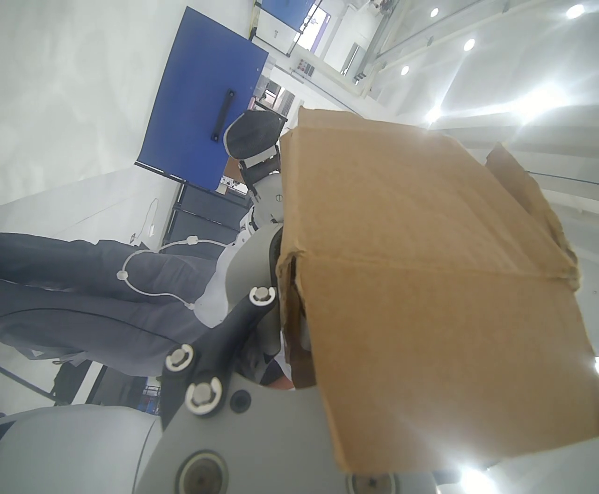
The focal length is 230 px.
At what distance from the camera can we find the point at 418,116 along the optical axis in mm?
4929

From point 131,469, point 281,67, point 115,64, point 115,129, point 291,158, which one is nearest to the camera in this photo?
point 291,158

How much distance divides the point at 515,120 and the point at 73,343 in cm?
533.3

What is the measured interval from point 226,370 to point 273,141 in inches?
8.68

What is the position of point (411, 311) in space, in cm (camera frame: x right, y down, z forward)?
(3.5, 1.9, 6.4)

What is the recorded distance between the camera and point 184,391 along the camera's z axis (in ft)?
0.207

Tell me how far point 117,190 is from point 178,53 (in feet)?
6.549

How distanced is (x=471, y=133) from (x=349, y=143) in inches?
216.46

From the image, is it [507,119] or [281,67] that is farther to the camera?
[281,67]

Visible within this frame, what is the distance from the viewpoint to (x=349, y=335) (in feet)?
0.200

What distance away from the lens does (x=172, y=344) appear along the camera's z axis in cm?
71.7

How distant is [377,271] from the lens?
6.9cm

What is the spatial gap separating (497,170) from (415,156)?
45 mm

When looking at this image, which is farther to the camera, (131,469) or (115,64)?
(115,64)

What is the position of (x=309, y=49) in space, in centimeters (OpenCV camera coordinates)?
(40.9, -443.4, 483.0)

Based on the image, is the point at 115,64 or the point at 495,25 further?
the point at 495,25

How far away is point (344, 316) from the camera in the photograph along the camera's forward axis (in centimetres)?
6.3

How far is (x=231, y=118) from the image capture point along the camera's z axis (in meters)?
0.604

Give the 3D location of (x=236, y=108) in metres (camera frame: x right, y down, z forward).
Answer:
(-0.149, -0.378, 0.598)

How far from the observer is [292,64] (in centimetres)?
490.0

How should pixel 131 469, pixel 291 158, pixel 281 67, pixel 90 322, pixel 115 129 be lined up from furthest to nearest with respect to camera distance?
pixel 281 67 > pixel 90 322 > pixel 115 129 > pixel 131 469 > pixel 291 158

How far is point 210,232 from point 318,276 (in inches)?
189.07

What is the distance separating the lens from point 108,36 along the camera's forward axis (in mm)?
256
